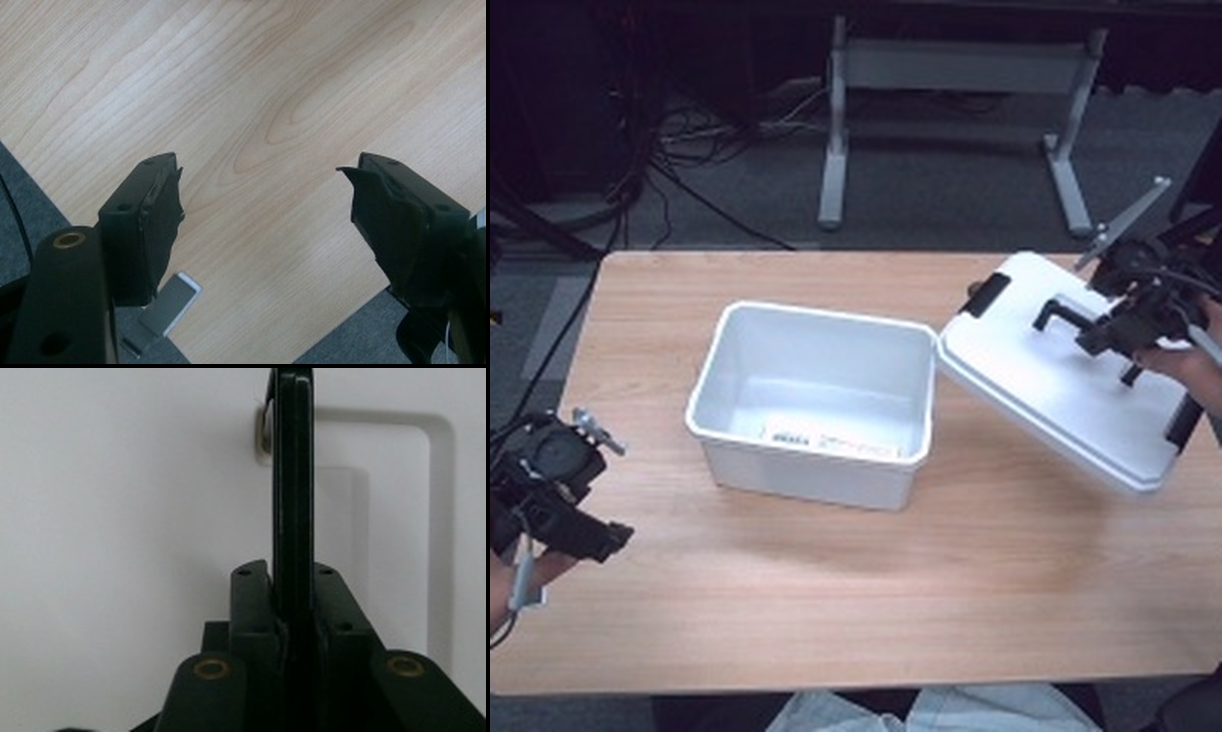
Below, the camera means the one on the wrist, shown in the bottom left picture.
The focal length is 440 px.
The distance between the camera and the white lid at (x=100, y=524) comes out to 15 cm.
In camera coordinates, point (x=177, y=484) has a depth of 16 cm.
Along the camera's viewing axis, point (x=249, y=613) is 8 cm out.
In camera coordinates, point (x=20, y=547) has a depth of 15 cm.
Seen from the camera, of point (x=122, y=441) and point (x=327, y=652) the further one is point (x=122, y=441).
Point (x=82, y=419) has a depth from the camera of 15 cm.
From the lens, point (x=173, y=451) is about 16 cm away.
The Euclidean distance from point (x=249, y=613) to the white lid at (x=100, y=524) measures 9 cm.
